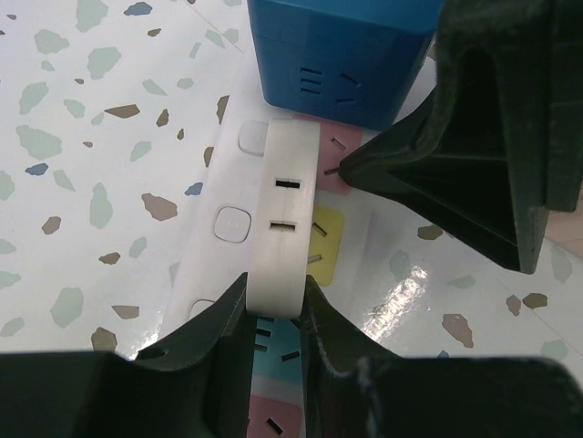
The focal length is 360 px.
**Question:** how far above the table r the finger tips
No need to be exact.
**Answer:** 4 centimetres

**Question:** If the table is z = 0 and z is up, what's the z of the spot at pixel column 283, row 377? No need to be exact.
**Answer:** 2 centimetres

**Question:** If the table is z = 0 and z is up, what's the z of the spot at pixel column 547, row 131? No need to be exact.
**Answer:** 14 centimetres

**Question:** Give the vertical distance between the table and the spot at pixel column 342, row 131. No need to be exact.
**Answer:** 3 centimetres

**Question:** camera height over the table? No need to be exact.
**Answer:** 19 centimetres

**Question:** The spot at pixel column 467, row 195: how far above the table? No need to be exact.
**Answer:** 8 centimetres

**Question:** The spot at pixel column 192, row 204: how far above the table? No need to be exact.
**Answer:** 0 centimetres

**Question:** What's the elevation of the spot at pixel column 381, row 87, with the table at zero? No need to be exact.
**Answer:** 7 centimetres

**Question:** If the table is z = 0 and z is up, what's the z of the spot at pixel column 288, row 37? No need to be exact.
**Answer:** 8 centimetres

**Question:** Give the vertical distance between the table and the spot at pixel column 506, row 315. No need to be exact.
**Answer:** 0 centimetres

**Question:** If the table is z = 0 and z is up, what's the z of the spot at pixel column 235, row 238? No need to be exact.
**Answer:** 3 centimetres

